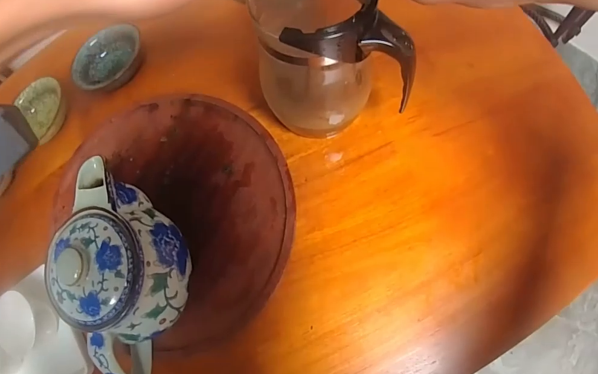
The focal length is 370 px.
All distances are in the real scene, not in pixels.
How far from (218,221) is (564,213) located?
338mm

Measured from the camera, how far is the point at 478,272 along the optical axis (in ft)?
0.979

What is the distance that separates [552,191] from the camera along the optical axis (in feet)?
1.032

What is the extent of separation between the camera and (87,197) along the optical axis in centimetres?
23.0

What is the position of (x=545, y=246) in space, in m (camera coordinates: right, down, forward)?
(0.240, 0.048, 0.300)

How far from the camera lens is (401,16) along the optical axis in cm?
39.3

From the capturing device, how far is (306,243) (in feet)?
1.036

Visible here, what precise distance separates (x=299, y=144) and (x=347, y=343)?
0.182 m

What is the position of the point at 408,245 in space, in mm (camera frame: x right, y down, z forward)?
(95, 49, 311)

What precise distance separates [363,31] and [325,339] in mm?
237

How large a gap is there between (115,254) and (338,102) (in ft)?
0.662

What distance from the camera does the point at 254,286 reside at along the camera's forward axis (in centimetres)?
29.0

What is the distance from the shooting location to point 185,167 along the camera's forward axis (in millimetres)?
332

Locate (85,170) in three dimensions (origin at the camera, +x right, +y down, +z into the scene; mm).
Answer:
(-155, -17, 241)

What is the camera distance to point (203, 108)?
0.343 meters

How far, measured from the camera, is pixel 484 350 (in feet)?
0.909

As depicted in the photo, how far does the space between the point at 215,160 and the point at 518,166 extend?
293 millimetres
